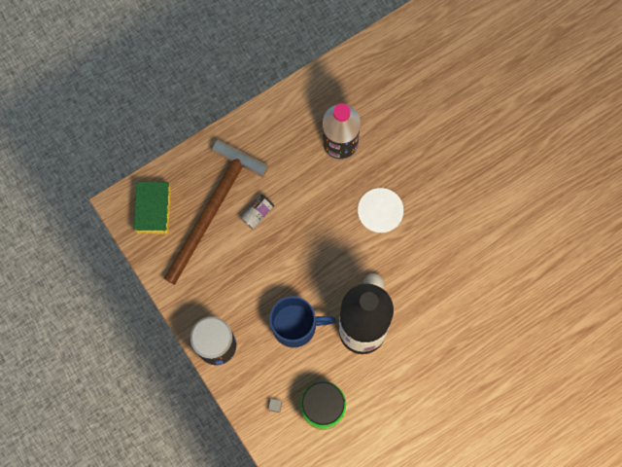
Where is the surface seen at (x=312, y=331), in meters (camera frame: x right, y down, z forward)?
(0.003, 0.175, 2.003)

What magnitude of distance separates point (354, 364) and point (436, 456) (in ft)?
0.732

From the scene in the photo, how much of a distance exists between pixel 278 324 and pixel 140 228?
0.315m

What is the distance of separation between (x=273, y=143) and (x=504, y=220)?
1.532ft

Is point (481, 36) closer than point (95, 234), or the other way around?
point (481, 36)

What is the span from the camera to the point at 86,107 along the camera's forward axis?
291.0 cm

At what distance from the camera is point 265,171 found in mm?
2136

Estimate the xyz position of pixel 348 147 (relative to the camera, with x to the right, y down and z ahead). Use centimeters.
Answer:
(7.0, -16.0, 207.4)

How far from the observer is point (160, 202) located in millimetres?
2102

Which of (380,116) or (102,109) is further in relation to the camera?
(102,109)

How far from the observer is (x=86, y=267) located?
9.220 ft

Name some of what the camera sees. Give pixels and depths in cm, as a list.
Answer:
- hammer [214,202]: 210.7 cm
- bottle [340,132]: 201.1 cm

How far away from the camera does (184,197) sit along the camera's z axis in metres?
2.136

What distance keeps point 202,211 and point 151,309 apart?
73.8cm

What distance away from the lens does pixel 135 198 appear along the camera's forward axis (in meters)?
2.105

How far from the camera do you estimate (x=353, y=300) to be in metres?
1.816

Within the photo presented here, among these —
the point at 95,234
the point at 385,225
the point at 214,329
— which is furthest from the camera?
the point at 95,234

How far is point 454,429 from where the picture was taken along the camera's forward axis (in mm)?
2028
